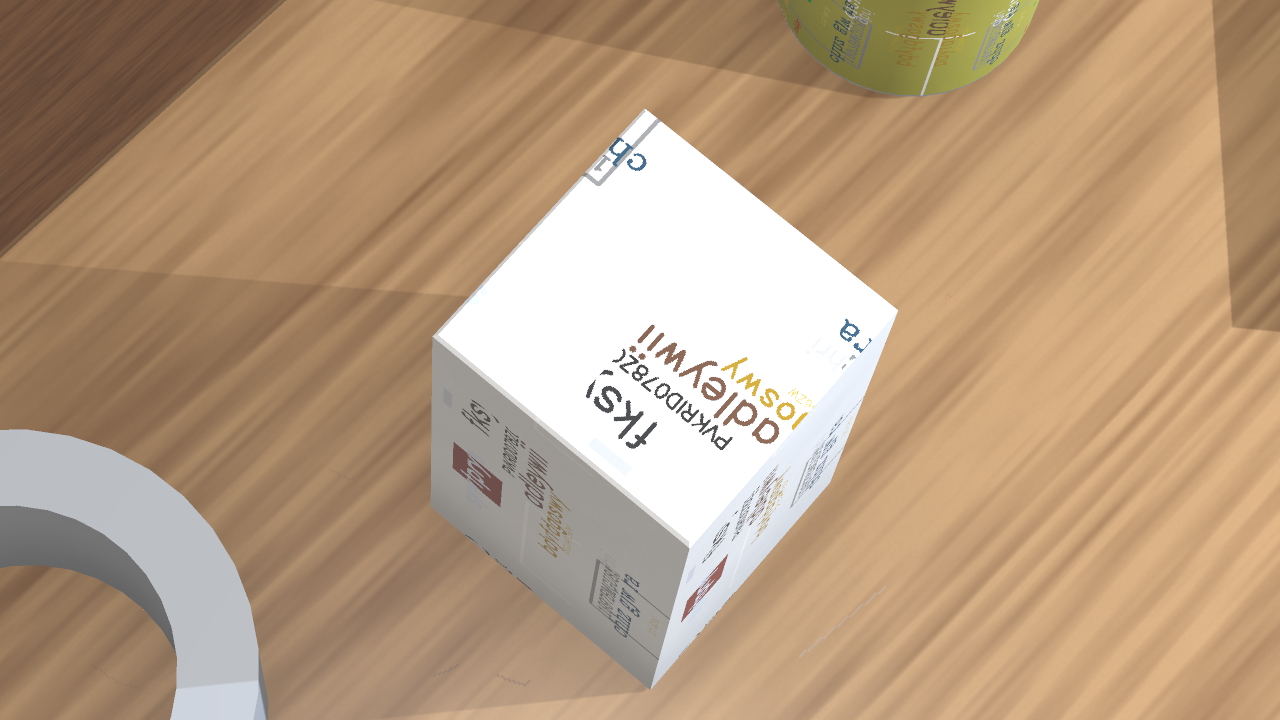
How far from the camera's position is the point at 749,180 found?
81.1 cm

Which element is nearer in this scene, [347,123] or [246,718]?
[246,718]

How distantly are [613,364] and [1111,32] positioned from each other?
221 mm

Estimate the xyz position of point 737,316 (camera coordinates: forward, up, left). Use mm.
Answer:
(670, 9, -20)

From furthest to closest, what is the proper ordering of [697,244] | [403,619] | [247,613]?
[403,619], [247,613], [697,244]

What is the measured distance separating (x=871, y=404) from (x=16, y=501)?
0.20m

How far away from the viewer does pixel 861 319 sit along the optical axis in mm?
672

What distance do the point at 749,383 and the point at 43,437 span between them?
16.5 centimetres

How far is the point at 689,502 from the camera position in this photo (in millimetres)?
657

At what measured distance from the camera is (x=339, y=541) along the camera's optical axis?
774 mm

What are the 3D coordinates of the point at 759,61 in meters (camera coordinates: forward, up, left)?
(0.821, 0.074, -0.030)

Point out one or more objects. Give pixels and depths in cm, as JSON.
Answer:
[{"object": "box", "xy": [648, 395], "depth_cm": 66.3}]

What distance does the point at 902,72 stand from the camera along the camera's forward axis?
2.634 feet

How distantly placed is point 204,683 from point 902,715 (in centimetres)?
16.5

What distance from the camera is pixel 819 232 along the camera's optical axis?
2.648 ft

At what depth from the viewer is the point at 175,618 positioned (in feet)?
2.35

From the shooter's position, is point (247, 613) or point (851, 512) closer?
point (247, 613)

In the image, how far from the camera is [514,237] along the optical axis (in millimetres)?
802
